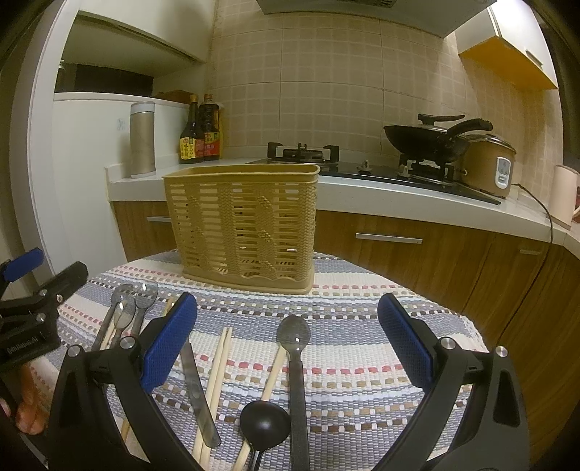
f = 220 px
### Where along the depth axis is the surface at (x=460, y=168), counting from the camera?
28.3 in

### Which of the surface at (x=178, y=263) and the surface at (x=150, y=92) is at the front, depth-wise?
the surface at (x=178, y=263)

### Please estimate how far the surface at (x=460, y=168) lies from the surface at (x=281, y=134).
31.6 in

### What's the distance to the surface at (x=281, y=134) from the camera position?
34.7 in

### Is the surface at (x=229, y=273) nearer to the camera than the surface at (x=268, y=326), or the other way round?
the surface at (x=268, y=326)

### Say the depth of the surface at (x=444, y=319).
8.0 in

